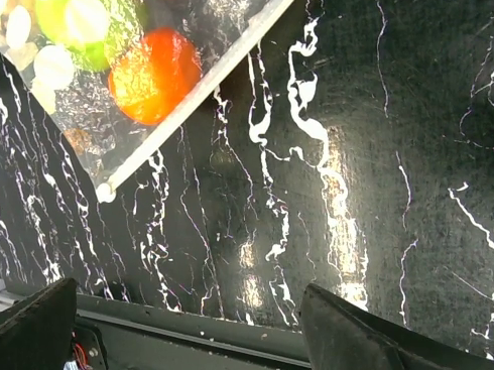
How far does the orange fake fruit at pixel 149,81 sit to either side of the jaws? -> Left by 26 millimeters.
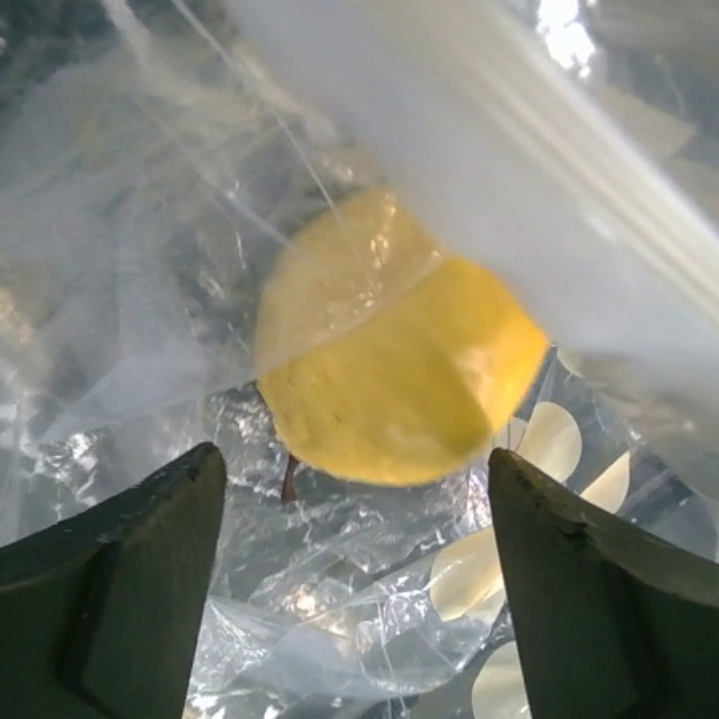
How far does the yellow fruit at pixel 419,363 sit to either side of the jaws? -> Right by 14 millimeters.
